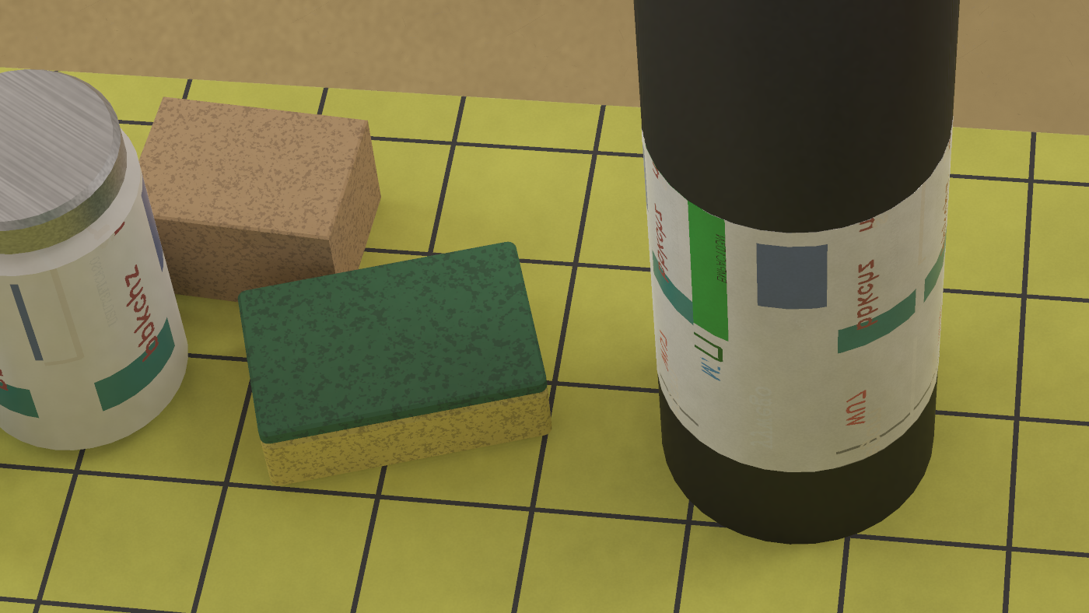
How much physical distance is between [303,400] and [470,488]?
6.1cm

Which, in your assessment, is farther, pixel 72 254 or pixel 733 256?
pixel 72 254

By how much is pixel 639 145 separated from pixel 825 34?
0.293 meters

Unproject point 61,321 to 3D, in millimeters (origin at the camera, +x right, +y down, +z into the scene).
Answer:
(-149, 5, 923)

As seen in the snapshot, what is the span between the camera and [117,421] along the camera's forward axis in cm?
96.9

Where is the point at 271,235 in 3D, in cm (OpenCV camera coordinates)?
(-9.0, -2.3, 98.1)

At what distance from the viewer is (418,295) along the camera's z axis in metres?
0.973

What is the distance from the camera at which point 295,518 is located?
0.960 metres

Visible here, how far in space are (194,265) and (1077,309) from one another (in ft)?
0.969

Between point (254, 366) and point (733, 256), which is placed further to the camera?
point (254, 366)

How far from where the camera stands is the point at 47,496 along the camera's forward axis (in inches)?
38.25

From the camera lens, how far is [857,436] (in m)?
0.899

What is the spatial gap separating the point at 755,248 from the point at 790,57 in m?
0.080

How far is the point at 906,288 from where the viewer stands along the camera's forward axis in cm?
85.6

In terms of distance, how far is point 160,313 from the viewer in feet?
3.143

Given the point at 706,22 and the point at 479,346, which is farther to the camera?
the point at 479,346

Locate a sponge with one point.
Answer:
(393, 363)

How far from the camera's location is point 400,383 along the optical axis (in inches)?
37.48
